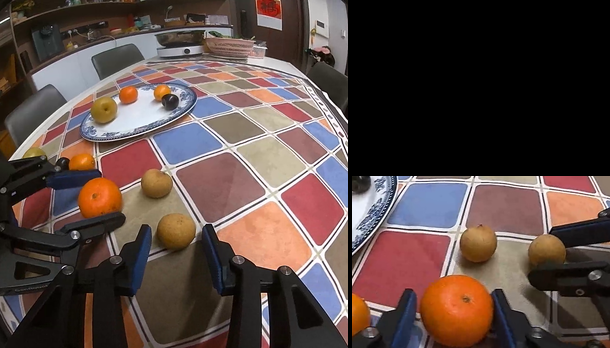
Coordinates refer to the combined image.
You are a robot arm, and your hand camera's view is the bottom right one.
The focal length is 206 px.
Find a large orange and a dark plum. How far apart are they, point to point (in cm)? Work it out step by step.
Large orange: at (457, 311), depth ≈ 9.4 cm
Dark plum: at (359, 181), depth ≈ 21.3 cm
Offset across the image ≈ 15.1 cm
Depth offset = 21.3 - 9.4 = 11.9 cm
Total distance = √(offset across the image² + depth offset²) = √(15.1² + 11.9²) = 19.2 cm
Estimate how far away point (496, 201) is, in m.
0.192
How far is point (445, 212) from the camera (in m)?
0.189
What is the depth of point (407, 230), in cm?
18.0
